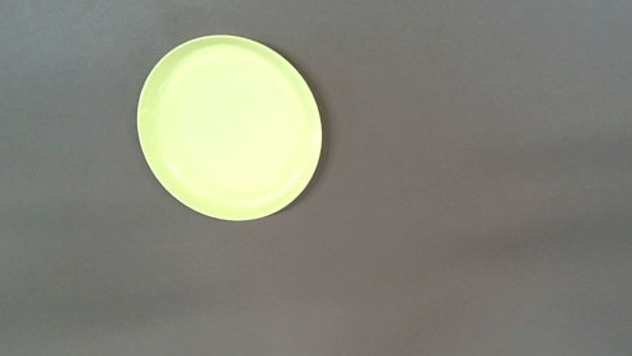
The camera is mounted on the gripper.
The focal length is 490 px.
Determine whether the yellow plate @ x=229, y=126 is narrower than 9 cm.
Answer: no
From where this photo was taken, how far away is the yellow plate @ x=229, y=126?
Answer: 19.8 in
